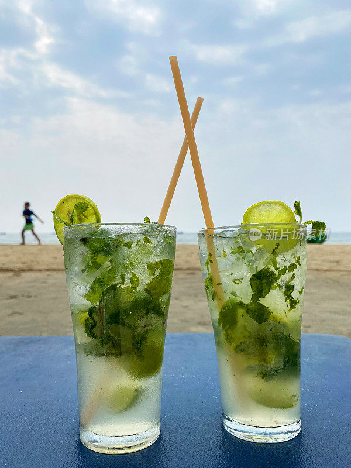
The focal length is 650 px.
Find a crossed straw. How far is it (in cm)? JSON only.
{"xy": [196, 171], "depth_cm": 46.7}
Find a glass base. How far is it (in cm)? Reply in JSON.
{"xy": [119, 441], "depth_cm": 42.3}
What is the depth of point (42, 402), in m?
0.476
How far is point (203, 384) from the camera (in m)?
0.509
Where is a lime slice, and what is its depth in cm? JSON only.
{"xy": [269, 213], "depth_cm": 46.9}
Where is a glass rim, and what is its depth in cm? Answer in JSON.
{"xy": [121, 224], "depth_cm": 42.4}
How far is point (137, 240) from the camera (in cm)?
43.0
